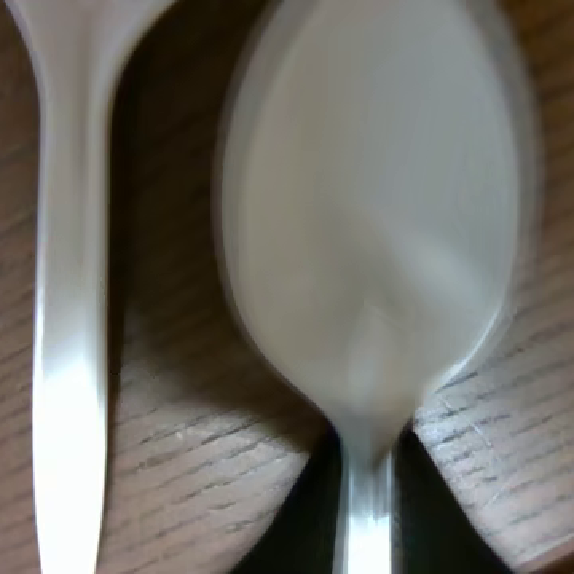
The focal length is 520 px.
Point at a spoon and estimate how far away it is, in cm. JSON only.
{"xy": [375, 184], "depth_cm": 7.3}
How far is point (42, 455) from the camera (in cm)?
9.2
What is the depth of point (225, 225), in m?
0.075
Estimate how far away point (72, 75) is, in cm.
6.5
